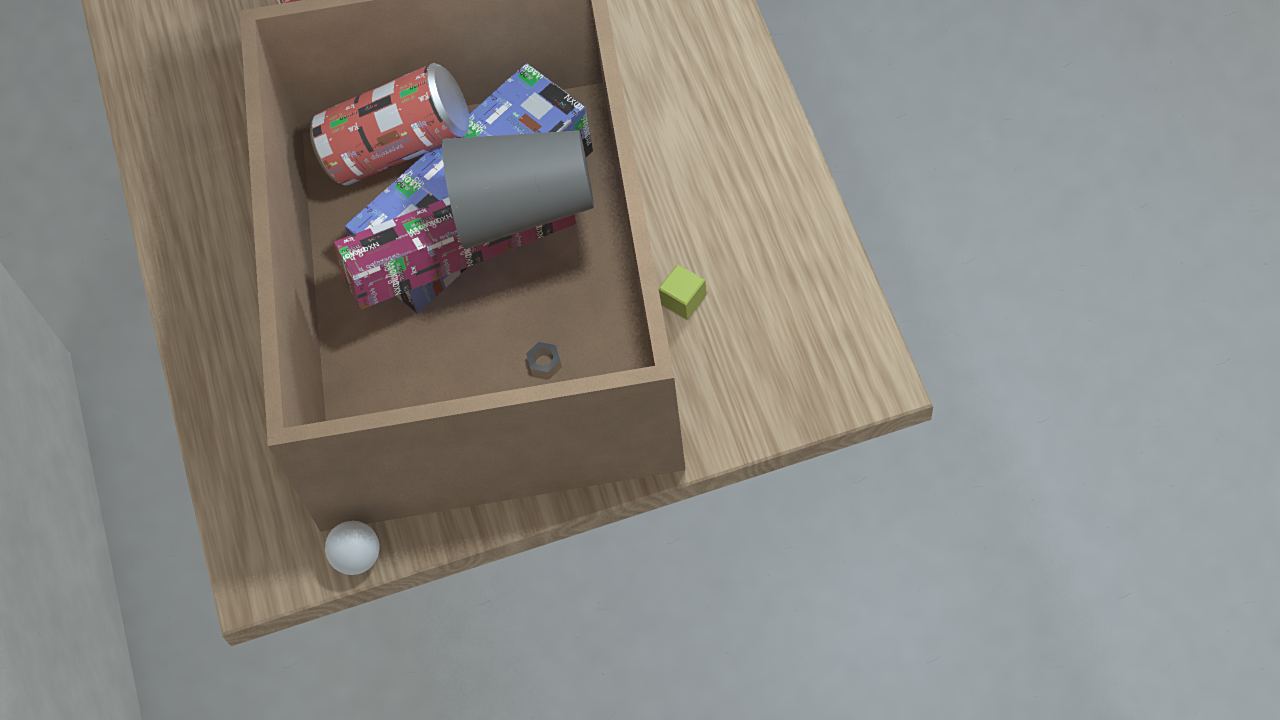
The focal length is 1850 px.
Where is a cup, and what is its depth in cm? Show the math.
Pixel: (514, 182)
Opposite edges: (449, 195), (587, 167)
Size in pixels = √((587 − 449)² + (195 − 167)²) = 141 px
Physical size ≈ 10.8 cm
Distance = focal length × physical size ÷ size in pixels = 1850 × 10.8 ÷ 141 = 141.7 cm
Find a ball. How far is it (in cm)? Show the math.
Pixel: (352, 547)
Opposite edges: (325, 548), (378, 548)
Size in pixels = 378 − 325 = 53 px
Physical size ≈ 4.1 cm
Distance = focal length × physical size ÷ size in pixels = 1850 × 4.1 ÷ 53 = 143.1 cm
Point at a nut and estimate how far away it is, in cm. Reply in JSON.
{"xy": [540, 352], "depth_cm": 154.7}
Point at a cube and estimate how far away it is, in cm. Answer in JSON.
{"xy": [682, 291], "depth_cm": 154.2}
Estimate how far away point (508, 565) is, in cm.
246.4
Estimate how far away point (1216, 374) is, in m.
2.515
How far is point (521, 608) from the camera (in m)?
2.435
